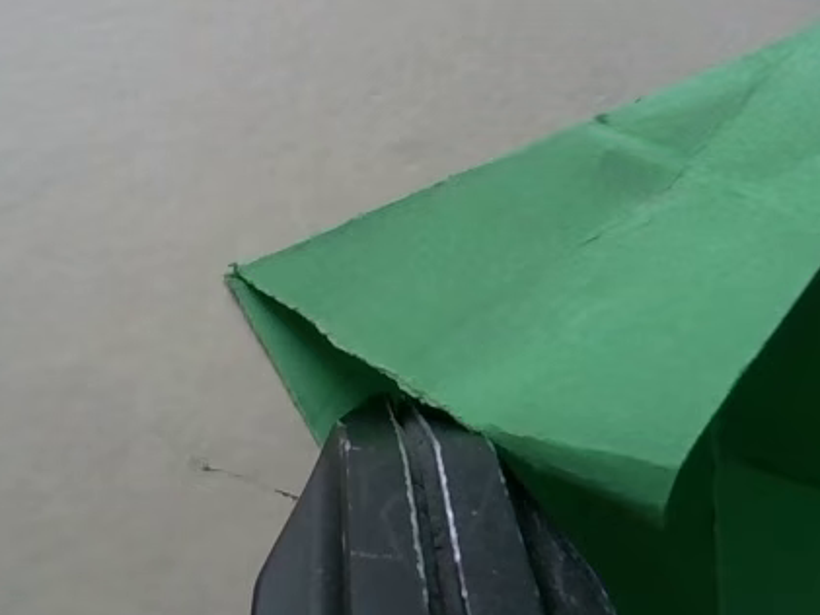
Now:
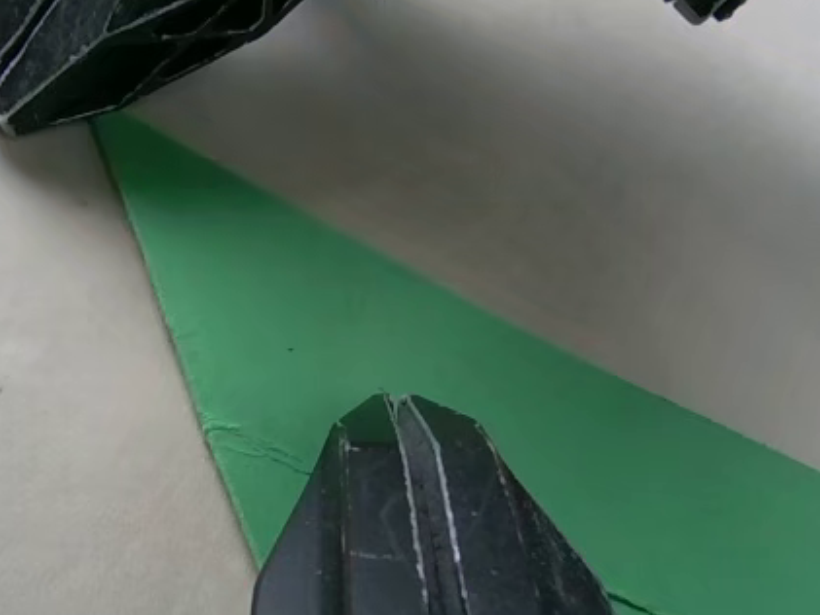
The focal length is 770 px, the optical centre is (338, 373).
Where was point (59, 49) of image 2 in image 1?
moved
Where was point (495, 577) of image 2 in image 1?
on the gripper
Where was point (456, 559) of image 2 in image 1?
on the gripper
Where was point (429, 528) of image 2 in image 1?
on the gripper
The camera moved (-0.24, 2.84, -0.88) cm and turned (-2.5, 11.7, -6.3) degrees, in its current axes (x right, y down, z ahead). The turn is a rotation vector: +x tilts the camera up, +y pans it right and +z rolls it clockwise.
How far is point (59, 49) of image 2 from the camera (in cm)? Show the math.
Same point in image 1: it moved, so can't triangulate
Estimated depth ~ 9.2 cm
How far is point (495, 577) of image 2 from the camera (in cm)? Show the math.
Same point in image 1: it moves with the camera, so can't triangulate
Estimated depth ~ 6.2 cm
